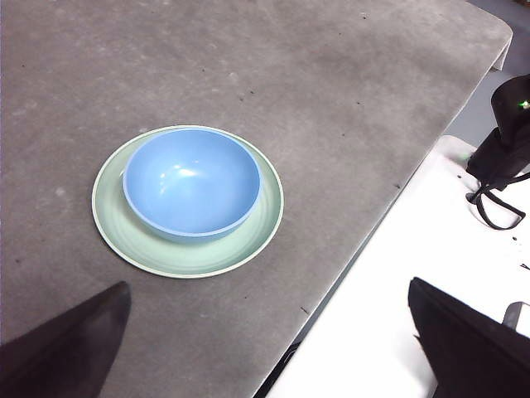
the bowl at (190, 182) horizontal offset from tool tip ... 9.5 centimetres to the left
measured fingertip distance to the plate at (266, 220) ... 29.9 centimetres
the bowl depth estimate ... 43.7 centimetres
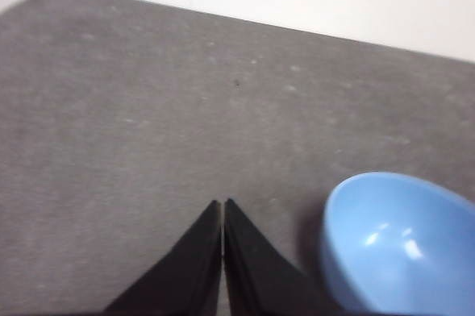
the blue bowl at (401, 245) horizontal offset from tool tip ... 13.4 centimetres to the right
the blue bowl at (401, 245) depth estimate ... 27.9 centimetres
